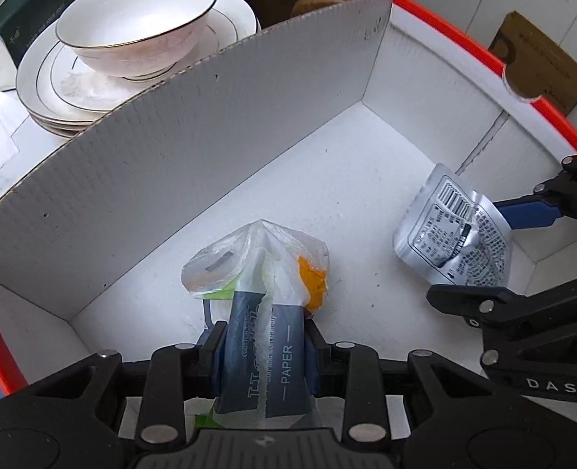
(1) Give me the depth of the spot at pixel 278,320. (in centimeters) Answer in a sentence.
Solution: The spot at pixel 278,320 lies at roughly 12.2 cm from the camera.
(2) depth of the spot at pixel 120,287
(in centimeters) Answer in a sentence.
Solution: The estimated depth of the spot at pixel 120,287 from the camera is 19.3 cm.
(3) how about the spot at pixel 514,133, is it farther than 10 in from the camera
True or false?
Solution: false
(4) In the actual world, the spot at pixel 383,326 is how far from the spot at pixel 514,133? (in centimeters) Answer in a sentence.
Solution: The actual distance between the spot at pixel 383,326 and the spot at pixel 514,133 is close to 14.6 cm.
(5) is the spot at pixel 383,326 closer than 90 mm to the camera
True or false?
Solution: false
